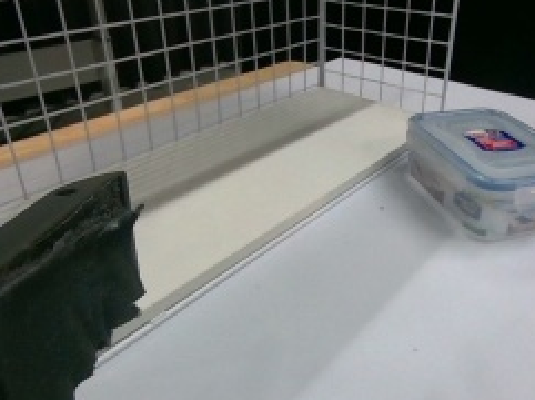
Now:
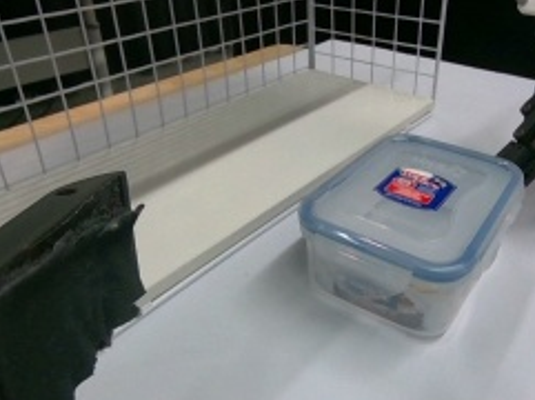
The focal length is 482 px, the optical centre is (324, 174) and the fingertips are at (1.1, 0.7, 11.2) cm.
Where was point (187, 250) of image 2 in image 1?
[200, 261]
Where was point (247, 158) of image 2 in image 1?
[258, 173]
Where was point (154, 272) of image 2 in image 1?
[167, 282]
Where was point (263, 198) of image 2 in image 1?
[274, 213]
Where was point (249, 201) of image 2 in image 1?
[261, 215]
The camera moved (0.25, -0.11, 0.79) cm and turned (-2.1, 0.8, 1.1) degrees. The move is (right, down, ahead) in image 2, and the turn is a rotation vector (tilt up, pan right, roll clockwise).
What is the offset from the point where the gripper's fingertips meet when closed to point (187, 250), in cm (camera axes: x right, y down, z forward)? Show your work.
Same point in image 1: (200, 261)
Lens distortion: small
Corrected for the turn = (200, 261) rotated by (2.1, -0.8, -1.1) degrees = (195, 246)
Shift in x = 195 - 187 = 8 px, too small to triangulate
Depth ≈ 27.1 cm
Right of the camera = (x - centre x) × depth / focal length = (187 - 324) × 27.1 / 482 = -7.7 cm
Down from the camera = (y - centre y) × depth / focal length = (250 - 174) × 27.1 / 482 = 4.3 cm
From the fingertips = (right, down, depth) - fingertips = (-7.7, 4.3, 27.1) - (1.1, 0.7, 11.2) = (-8.8, 3.6, 15.9) cm
Between the fingers? no
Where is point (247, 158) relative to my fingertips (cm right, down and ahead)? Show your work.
Same point in image 1: (258, 173)
Lens distortion: small
Corrected for the turn = (258, 173) rotated by (2.1, -0.8, -1.1) degrees = (251, 157)
Shift in x = 251 - 247 = 4 px, too small to triangulate
Depth ≈ 36.6 cm
Right of the camera = (x - centre x) × depth / focal length = (247 - 324) × 36.6 / 482 = -5.8 cm
Down from the camera = (y - centre y) × depth / focal length = (158 - 174) × 36.6 / 482 = -1.2 cm
From the fingertips = (right, down, depth) - fingertips = (-5.8, -1.2, 36.6) - (1.1, 0.7, 11.2) = (-6.9, -1.9, 25.4) cm
Between the fingers? no
